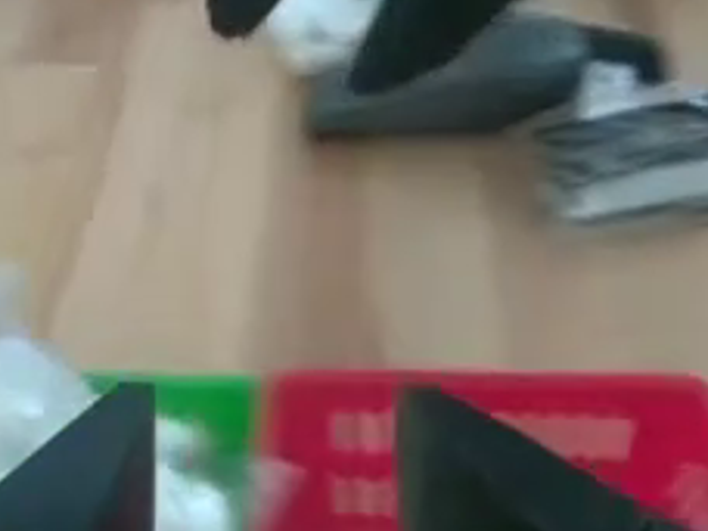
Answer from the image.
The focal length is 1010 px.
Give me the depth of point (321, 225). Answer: About 38.8 centimetres from the camera.
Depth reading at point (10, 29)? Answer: The camera is 49.5 centimetres from point (10, 29).
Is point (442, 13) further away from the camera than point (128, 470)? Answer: yes
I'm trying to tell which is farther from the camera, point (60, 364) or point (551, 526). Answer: Probably point (60, 364).
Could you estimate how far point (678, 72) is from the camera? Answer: Looks like 45.7 centimetres.
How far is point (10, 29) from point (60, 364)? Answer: It comes to 31.8 centimetres.
